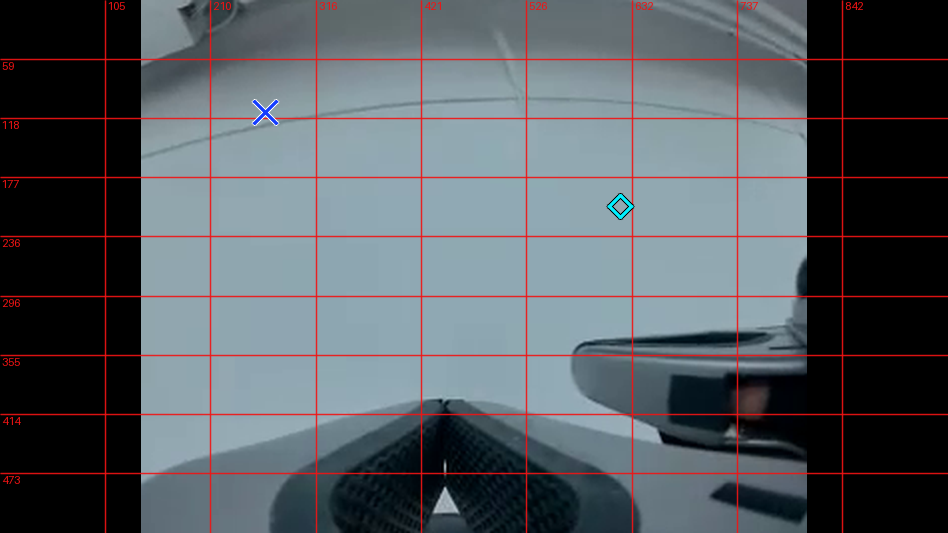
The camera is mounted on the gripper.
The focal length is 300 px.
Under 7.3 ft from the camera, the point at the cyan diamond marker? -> yes
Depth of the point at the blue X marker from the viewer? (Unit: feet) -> 3.8
